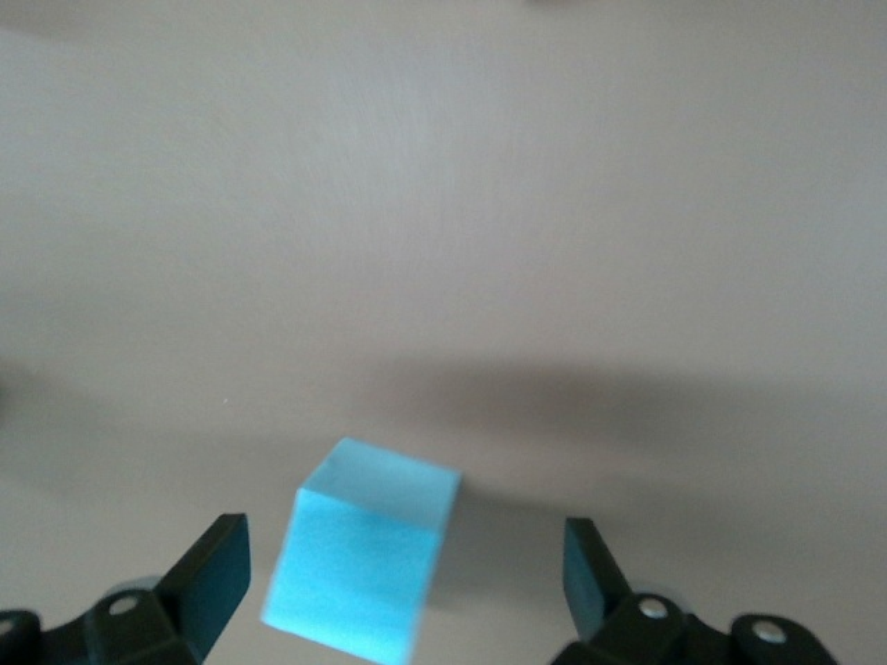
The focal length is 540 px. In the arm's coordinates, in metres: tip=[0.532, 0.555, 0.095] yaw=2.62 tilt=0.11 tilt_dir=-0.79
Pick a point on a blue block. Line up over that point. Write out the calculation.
Blue block: at (367, 527)
Spot straight below the gripper: (446, 436)
Error right in the picture: about -0.025 m
Error up in the picture: about -0.020 m
Picture right, in the arm's axes = (cos(yaw), sin(yaw)) = (cos(2.62), sin(2.62)) = (-0.867, 0.498)
Picture up, in the arm's axes = (-sin(yaw), cos(yaw)) = (-0.498, -0.867)
Move = error right * picture right + error up * picture up = -0.025 * (-0.867, 0.498) + (-0.020) * (-0.498, -0.867) = (0.032, 0.005) m
Target = tip + move = (0.532, 0.555) + (0.032, 0.005) = (0.564, 0.560) m
Length of the move = sqrt(0.032^2 + 0.005^2) = 0.032 m
Already lined up (within 0.02 m)? 0.032 >= 0.02, so no
